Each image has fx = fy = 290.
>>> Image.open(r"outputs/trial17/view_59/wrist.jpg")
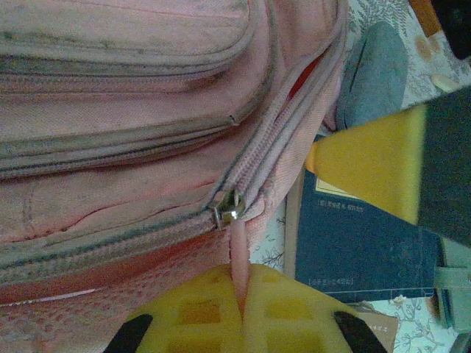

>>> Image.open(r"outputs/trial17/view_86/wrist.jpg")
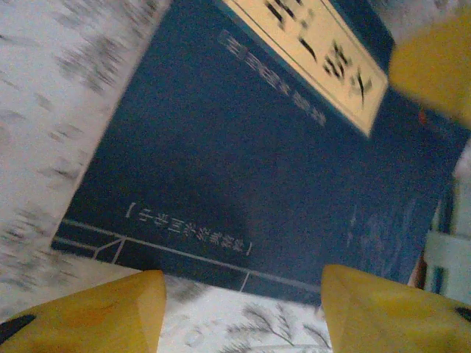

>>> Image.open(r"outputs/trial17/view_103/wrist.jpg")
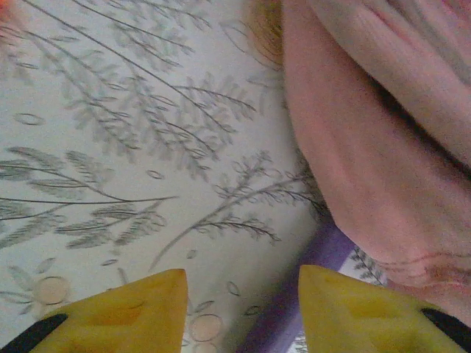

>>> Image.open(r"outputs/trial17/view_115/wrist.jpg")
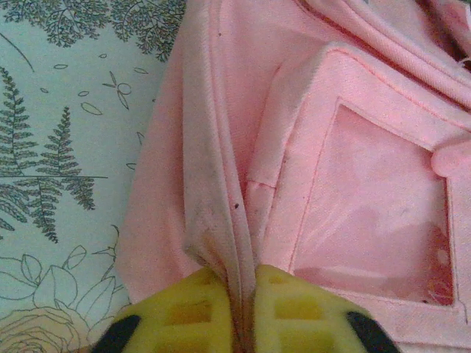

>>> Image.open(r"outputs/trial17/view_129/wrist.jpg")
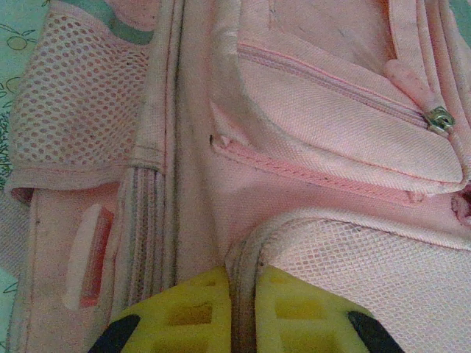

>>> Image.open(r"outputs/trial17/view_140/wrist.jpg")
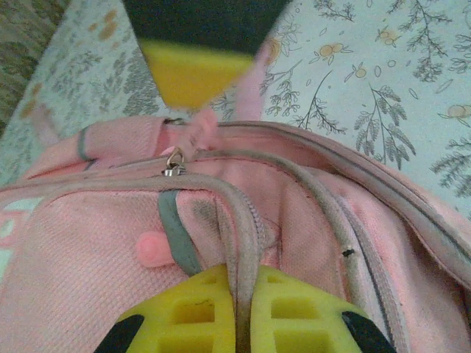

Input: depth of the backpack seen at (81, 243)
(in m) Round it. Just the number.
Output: 0.13
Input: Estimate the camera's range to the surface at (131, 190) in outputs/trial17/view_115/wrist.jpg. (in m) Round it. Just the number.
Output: 0.14
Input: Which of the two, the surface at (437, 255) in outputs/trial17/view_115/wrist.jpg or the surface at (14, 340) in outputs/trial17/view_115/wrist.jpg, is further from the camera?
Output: surface at (437, 255) in outputs/trial17/view_115/wrist.jpg
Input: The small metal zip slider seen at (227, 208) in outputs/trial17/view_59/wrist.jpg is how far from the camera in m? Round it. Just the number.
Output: 0.10
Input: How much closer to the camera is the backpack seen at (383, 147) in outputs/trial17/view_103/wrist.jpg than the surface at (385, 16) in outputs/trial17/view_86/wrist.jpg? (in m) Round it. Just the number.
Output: 0.06
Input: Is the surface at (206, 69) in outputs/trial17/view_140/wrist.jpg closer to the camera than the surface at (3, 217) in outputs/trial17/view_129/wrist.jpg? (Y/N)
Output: Y
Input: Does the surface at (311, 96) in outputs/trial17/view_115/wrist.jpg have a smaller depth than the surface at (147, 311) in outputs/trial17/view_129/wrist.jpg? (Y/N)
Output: N
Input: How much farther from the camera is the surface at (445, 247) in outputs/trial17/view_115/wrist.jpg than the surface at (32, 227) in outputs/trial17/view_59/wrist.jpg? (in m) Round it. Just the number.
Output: 0.10
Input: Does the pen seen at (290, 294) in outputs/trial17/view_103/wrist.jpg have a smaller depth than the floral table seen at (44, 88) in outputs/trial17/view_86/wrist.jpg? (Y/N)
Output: N
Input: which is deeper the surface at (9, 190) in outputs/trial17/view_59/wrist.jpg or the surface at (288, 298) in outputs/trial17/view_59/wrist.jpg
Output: surface at (9, 190) in outputs/trial17/view_59/wrist.jpg
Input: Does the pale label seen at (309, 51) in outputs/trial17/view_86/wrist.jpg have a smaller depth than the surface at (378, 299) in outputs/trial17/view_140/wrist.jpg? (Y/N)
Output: N
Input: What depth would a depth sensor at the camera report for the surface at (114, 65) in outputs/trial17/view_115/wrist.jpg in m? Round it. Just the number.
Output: 0.15
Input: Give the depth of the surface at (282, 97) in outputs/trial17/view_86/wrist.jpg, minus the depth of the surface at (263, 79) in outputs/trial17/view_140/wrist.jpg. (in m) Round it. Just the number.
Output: -0.16
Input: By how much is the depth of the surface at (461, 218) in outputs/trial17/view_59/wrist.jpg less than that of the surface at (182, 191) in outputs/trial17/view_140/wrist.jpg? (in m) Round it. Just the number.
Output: 0.03
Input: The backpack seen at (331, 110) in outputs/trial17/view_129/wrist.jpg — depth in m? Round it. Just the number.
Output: 0.10
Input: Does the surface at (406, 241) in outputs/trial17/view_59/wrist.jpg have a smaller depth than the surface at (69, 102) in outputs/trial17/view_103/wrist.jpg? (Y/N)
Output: N
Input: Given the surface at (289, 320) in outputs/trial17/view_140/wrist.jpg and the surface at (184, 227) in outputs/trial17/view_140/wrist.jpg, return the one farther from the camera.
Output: surface at (184, 227) in outputs/trial17/view_140/wrist.jpg
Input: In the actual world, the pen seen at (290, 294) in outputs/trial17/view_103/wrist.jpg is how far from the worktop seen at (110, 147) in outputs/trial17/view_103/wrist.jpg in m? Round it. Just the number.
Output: 0.09
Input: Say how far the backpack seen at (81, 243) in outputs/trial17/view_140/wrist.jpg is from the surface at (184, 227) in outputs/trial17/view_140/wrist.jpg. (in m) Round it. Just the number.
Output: 0.05
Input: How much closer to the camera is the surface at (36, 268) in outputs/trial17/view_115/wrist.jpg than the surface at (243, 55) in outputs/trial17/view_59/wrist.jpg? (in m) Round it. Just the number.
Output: 0.08
